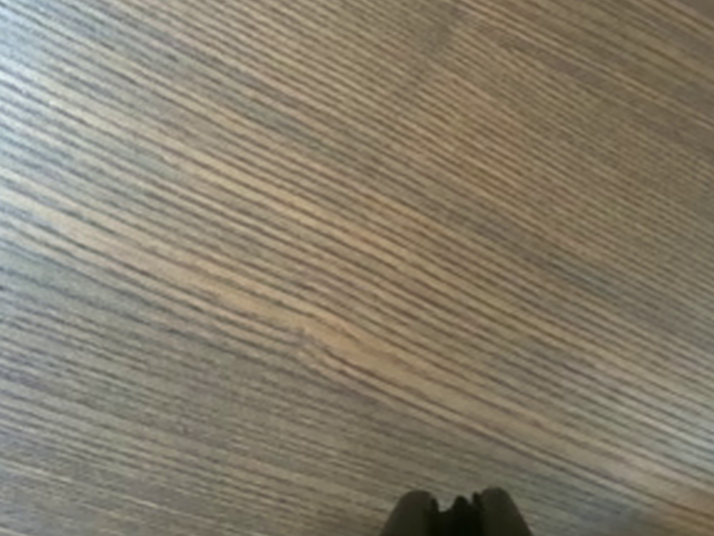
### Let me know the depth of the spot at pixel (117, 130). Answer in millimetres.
Approximately 196 mm.

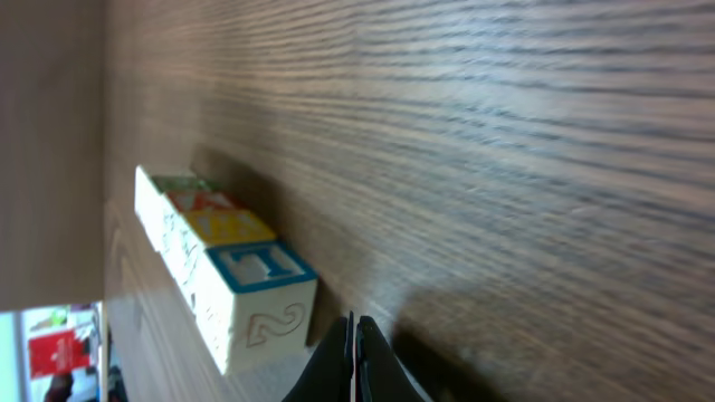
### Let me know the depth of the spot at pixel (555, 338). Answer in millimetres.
Approximately 66 mm.

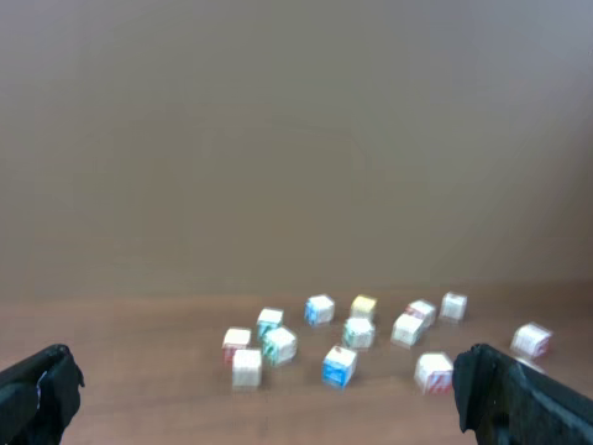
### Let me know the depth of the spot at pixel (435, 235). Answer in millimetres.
Approximately 731 mm.

